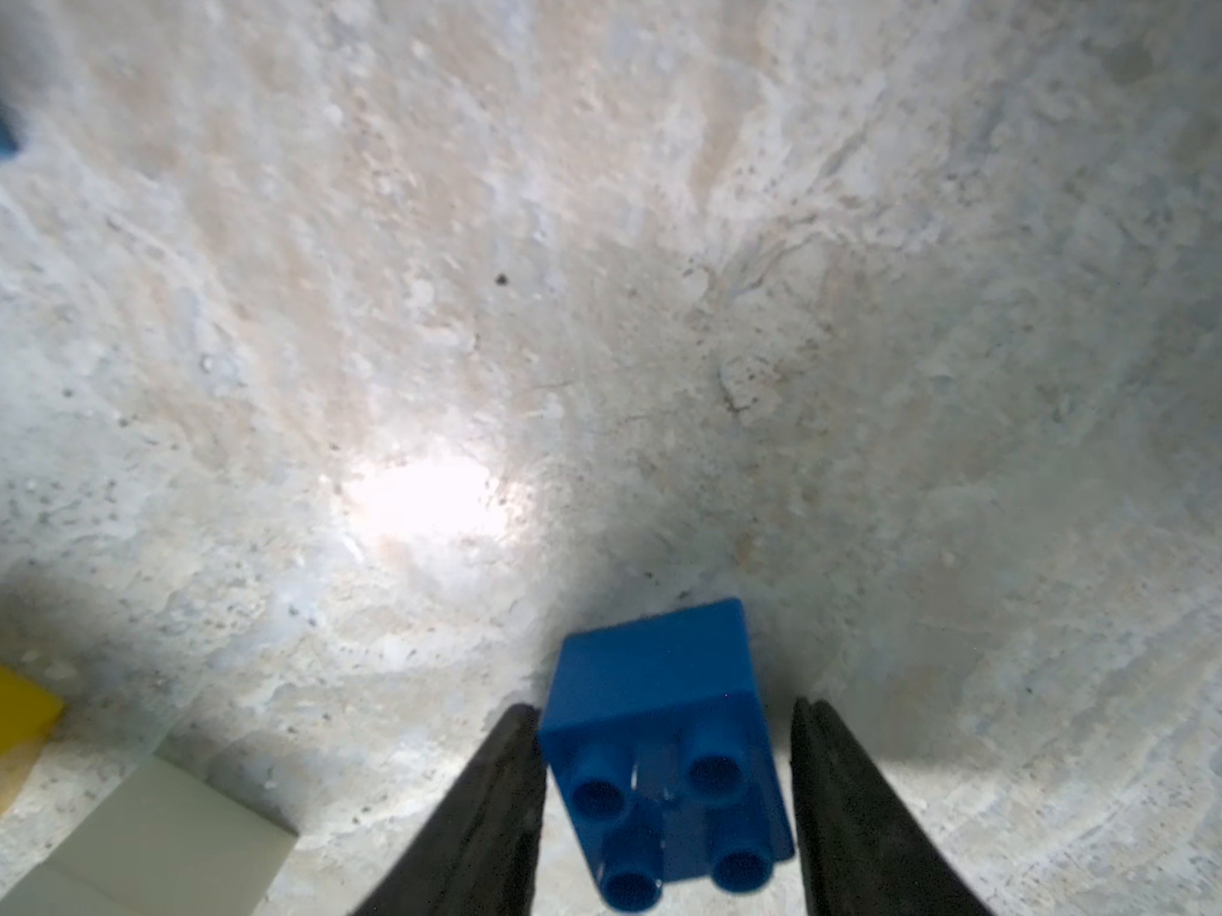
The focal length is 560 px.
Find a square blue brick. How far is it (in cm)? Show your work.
Position in the image: (651, 727)
Endpoints: (557, 784), (769, 739)
Apparent size = sqrt((769 - 557)**2 + (784 - 739)**2) = 217 px
True size ~ 3.1 cm
Distance from the camera = focal length * true size / apparent size = 560 * 3.1 / 217 = 8.0 cm
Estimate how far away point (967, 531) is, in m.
0.093
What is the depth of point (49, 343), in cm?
8.1
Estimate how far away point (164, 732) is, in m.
0.102
